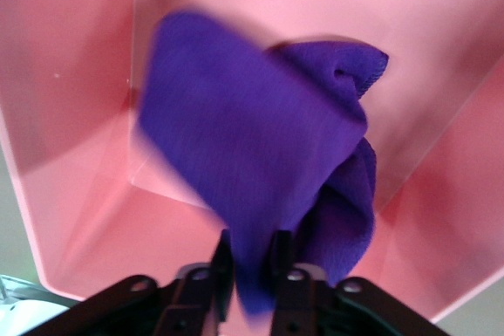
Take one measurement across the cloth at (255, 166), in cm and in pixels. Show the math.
True size ≈ 13.2 cm
Edges: (245, 309), (265, 49)
Size in the image = √((265 − 245)² + (309 − 49)²) = 261 px
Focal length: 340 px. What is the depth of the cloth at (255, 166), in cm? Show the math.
Distance from the camera = focal length × true size / size in the image = 340 × 13.2 / 261 = 17.2 cm
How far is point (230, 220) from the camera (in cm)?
14.9
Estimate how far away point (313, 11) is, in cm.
19.5
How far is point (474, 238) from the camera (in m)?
0.177
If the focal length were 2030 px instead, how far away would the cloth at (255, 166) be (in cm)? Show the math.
Distance from the camera = focal length × true size / size in the image = 2030 × 13.2 / 261 = 102.7 cm
